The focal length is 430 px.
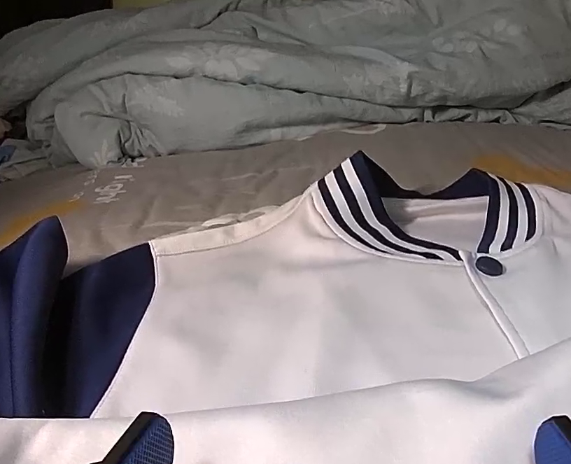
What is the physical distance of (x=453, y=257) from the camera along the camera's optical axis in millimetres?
260

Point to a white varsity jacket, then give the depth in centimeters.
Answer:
[325, 315], 22.1 centimeters

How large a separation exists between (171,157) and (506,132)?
496mm

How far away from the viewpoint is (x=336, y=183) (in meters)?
0.321

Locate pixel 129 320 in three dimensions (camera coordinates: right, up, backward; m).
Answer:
(-0.094, -0.050, -0.240)

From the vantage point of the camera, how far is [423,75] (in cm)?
58.3

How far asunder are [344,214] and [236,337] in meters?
0.136

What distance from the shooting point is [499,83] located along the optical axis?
57.4 centimetres

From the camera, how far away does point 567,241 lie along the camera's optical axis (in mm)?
257

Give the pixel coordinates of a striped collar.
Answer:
(423, 218)

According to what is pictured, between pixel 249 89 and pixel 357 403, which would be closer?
pixel 357 403

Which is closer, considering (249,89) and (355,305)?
(355,305)

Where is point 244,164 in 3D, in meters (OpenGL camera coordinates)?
(-0.054, 0.087, -0.554)

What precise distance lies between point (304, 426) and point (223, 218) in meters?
0.293

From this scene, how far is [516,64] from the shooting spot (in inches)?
22.08

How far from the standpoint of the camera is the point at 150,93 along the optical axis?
60.2 centimetres

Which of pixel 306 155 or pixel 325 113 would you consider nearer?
pixel 306 155

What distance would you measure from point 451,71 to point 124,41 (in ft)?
1.783

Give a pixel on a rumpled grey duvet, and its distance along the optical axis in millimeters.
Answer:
(325, 43), 671 millimeters

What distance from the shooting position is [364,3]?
0.655 meters
